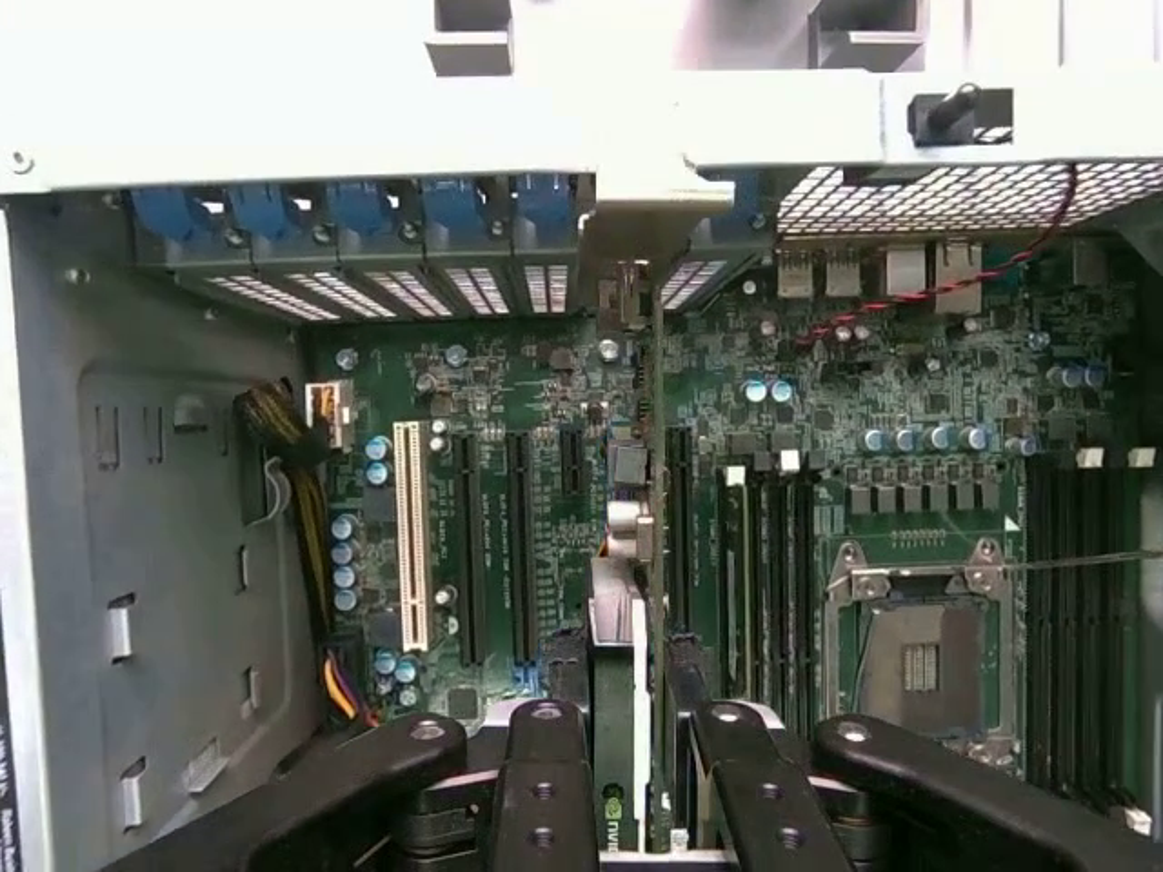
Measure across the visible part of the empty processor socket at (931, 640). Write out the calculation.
Physical size ≈ 7.7 cm
Opposite edges: (824, 640), (1013, 640)
Apparent size = 1013 - 824 = 189 px
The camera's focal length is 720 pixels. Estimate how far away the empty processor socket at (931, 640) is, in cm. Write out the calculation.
Depth = focal length · physical size / apparent size = 720 · 7.7 / 189 = 29.3 cm
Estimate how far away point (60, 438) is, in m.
0.14
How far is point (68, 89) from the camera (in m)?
0.12
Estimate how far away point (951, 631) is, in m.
0.28
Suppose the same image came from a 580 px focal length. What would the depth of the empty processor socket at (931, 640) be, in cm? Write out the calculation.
Depth = focal length · physical size / apparent size = 580 · 7.7 / 189 = 23.6 cm
